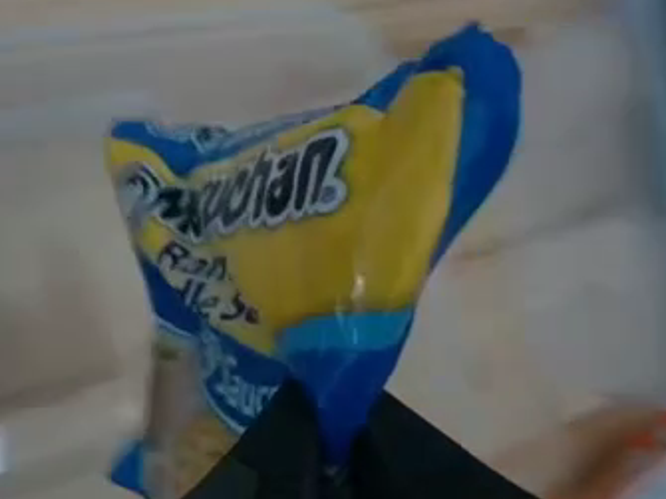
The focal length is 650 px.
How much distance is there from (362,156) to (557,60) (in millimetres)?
428

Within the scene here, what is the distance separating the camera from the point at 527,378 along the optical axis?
1.465ft

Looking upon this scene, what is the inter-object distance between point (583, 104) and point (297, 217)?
44.0cm

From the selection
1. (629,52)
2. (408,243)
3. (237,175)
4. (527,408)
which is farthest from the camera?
(629,52)

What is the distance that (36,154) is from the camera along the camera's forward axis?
0.301 m

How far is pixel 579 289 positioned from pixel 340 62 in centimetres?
23.6

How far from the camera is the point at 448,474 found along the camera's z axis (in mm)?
69

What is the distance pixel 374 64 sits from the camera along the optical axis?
400mm

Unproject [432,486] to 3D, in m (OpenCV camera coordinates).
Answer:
(0.010, 0.025, 0.066)

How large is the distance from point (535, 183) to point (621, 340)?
0.139 metres

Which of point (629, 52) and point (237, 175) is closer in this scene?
point (237, 175)

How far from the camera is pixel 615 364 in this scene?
0.488m

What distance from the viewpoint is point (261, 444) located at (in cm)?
7.4

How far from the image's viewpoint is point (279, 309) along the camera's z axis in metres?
0.100

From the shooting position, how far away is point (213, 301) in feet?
0.378

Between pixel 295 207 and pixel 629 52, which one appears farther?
pixel 629 52

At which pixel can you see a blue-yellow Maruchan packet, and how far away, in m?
[311,229], 0.096 m

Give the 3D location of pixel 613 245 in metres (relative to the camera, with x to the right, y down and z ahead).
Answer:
(0.205, -0.002, 0.494)
